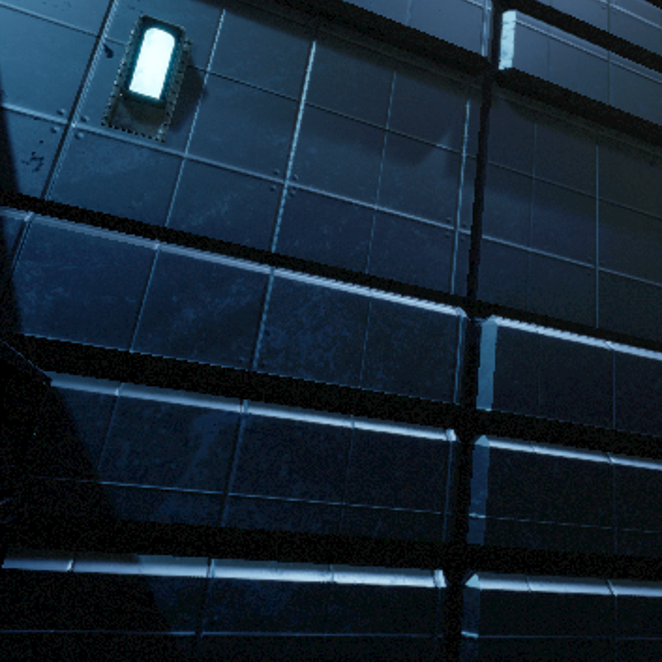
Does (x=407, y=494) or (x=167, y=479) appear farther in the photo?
(x=407, y=494)

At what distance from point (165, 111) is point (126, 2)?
0.93 metres

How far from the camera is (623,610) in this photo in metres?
4.62

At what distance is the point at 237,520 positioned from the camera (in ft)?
13.1

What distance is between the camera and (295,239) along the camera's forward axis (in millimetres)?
4609

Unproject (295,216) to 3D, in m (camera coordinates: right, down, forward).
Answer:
(-0.26, -0.90, 4.64)

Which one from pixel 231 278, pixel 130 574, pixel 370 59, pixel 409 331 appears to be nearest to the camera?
pixel 130 574

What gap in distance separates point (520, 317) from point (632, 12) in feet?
12.4

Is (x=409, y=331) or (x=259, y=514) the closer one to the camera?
(x=259, y=514)

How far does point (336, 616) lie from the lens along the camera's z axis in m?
4.06

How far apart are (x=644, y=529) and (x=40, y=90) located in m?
5.61

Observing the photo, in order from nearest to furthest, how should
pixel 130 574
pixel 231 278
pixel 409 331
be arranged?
pixel 130 574 → pixel 231 278 → pixel 409 331

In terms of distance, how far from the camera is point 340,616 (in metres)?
4.07

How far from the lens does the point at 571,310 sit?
205 inches

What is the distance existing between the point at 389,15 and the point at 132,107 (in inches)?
90.2

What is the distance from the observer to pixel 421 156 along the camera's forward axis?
5.04 metres

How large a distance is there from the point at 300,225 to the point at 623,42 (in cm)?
421

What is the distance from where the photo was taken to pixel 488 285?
5.01 meters

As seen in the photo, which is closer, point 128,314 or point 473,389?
point 128,314

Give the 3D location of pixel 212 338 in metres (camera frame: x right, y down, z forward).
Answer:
(-0.75, 0.02, 4.12)

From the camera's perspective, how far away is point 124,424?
3.91m

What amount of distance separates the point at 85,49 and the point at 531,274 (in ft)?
13.0

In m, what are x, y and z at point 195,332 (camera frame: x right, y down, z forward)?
(-0.85, -0.01, 4.10)
